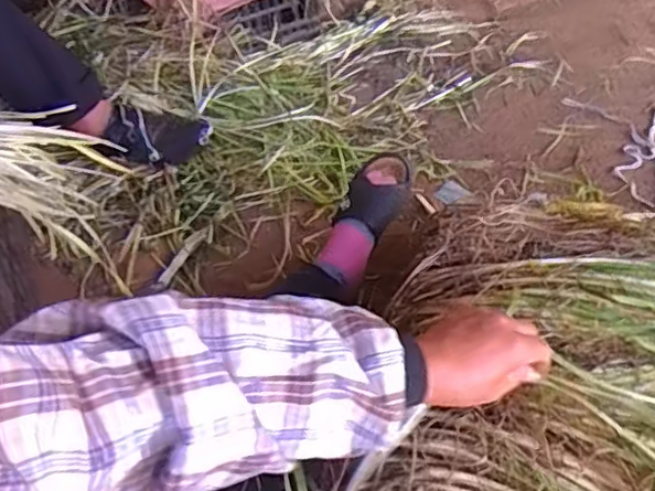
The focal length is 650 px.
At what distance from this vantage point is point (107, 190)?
1.110m

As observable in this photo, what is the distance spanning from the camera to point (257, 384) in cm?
43.1

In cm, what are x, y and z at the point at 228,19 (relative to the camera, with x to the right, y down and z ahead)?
(-19.2, -44.0, 125.4)

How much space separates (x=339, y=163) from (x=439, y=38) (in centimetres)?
47.9

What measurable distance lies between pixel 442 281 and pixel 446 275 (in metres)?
0.010

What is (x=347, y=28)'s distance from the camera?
142.8 cm

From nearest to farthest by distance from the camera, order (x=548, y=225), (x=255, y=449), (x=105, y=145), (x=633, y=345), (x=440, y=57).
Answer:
(x=255, y=449) < (x=633, y=345) < (x=548, y=225) < (x=105, y=145) < (x=440, y=57)

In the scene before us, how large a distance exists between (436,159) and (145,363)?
87.1cm

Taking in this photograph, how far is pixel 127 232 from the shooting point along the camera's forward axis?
1.094 m

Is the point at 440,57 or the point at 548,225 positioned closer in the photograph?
the point at 548,225

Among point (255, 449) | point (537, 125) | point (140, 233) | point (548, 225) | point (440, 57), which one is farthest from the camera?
point (440, 57)

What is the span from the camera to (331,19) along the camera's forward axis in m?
1.433

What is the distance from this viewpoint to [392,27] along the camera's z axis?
144.5cm

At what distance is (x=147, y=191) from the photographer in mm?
1112

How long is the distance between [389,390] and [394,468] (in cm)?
15.1

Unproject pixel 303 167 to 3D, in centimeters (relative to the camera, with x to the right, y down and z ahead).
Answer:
(-4.1, -14.0, 115.5)

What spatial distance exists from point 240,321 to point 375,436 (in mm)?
126

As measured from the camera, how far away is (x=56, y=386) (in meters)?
0.318

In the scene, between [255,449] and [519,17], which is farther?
[519,17]

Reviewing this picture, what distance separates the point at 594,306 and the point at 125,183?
2.635 ft

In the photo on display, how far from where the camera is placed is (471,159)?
1.174 metres

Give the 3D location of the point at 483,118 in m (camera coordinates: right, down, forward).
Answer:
(0.304, -0.247, 1.241)

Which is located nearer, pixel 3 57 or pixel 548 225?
pixel 548 225
